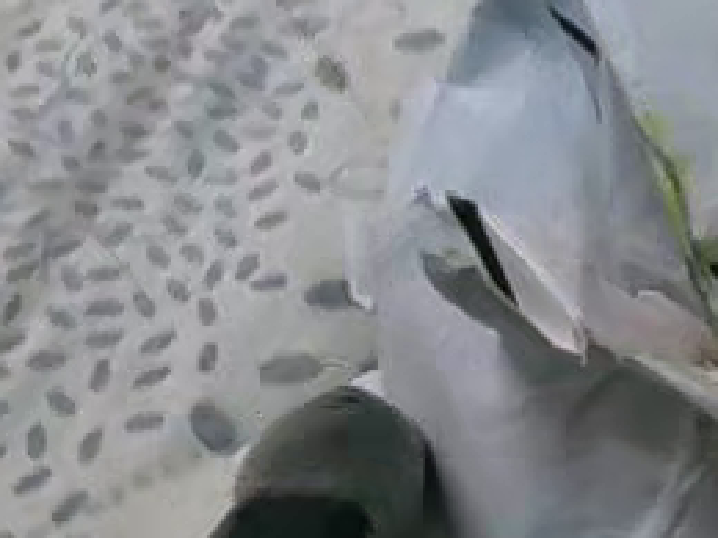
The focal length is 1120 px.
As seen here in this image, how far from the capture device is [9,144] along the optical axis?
0.19 m

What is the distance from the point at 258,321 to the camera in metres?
0.16

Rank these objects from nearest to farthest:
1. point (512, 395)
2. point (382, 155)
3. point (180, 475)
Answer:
point (512, 395) < point (180, 475) < point (382, 155)

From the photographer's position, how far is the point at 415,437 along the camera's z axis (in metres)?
0.10

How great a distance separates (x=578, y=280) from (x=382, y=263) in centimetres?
2.6

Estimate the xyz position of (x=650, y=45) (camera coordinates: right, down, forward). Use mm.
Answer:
(21, -16, 81)

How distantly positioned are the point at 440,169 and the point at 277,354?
6.4 cm

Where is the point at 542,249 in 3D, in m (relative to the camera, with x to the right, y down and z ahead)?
(0.014, -0.001, 0.084)

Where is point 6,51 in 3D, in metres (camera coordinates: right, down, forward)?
(-0.058, -0.036, 0.204)

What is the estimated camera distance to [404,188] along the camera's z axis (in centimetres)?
10.0

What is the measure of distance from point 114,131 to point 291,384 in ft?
0.20

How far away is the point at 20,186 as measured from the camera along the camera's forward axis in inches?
7.17

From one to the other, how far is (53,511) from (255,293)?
0.131 feet

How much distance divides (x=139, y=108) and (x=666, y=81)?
0.12 meters

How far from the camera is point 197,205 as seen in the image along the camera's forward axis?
0.17 m

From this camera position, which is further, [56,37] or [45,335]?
[56,37]

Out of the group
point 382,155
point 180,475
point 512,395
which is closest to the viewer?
point 512,395

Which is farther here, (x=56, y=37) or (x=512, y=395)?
(x=56, y=37)

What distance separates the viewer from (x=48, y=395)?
15.5 centimetres

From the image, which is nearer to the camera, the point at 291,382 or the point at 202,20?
the point at 291,382

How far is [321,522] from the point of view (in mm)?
74

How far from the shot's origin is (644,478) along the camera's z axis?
81 millimetres
